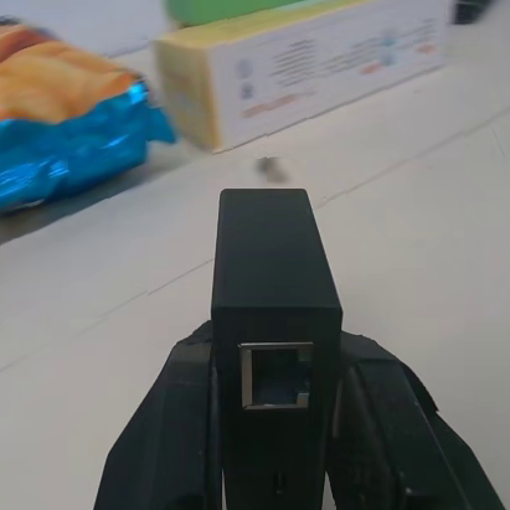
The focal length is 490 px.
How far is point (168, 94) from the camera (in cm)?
32.6
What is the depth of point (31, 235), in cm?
26.2
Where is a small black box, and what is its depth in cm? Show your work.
Location: (274, 307)
Edges: (215, 359), (339, 359)
Size in pixels = 339 − 215 = 124 px
Real size ≈ 1.9 cm
Distance from the camera = focal length × real size ÷ size in pixels = 490 × 1.9 ÷ 124 = 7.5 cm
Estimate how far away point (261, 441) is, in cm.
8.1
